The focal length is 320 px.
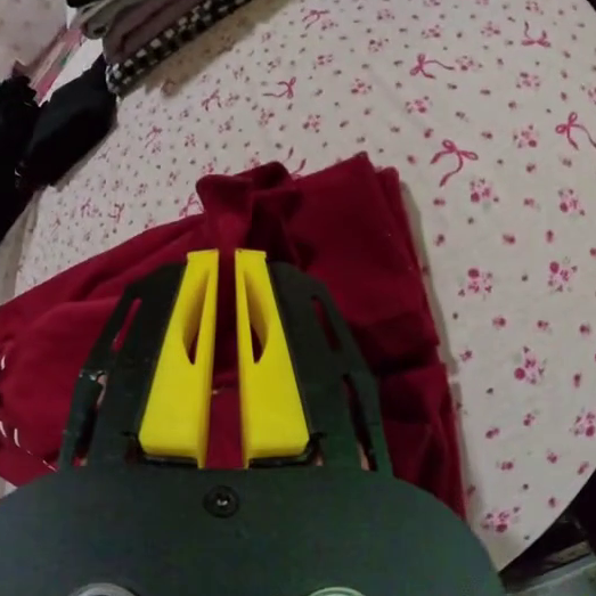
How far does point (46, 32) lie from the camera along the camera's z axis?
5.283 ft

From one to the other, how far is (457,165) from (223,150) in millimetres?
224

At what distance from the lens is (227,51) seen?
339mm

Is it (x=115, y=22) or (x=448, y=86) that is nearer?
(x=448, y=86)

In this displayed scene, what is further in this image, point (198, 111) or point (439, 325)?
point (198, 111)

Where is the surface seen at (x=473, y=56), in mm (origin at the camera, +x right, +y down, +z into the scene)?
(167, -195, 211)

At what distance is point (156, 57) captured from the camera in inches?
15.55

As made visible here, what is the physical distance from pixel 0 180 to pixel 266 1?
0.659 m

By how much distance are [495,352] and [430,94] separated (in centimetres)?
20.0

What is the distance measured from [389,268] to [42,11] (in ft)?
11.551

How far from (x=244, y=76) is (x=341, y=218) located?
0.245 metres

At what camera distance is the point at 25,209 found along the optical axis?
1.772 feet

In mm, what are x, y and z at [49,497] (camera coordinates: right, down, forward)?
(-41, 38, 39)

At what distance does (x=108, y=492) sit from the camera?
0.044 metres

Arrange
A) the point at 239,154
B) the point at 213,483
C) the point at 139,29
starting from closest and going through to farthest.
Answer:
the point at 213,483 → the point at 239,154 → the point at 139,29

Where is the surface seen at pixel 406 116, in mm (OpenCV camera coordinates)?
(95, -141, 231)

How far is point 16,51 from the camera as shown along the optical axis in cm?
160.1

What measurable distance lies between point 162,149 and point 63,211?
10.27 inches

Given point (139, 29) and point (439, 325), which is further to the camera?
point (139, 29)

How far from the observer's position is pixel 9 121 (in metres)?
0.418

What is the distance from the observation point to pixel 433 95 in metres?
0.224

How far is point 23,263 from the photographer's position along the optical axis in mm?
483

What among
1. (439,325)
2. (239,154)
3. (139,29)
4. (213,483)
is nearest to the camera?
(213,483)
